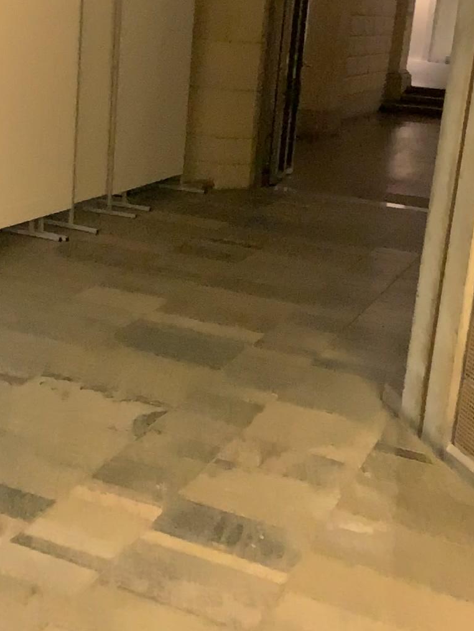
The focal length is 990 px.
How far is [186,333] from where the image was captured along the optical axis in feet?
15.2

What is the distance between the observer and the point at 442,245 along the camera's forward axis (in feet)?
11.8

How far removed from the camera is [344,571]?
112 inches

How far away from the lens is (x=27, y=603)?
254 centimetres

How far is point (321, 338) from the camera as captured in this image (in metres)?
4.75

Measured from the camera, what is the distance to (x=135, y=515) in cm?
301

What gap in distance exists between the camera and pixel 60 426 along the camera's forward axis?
11.6 feet

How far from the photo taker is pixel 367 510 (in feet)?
10.5

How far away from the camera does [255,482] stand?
3.29 meters
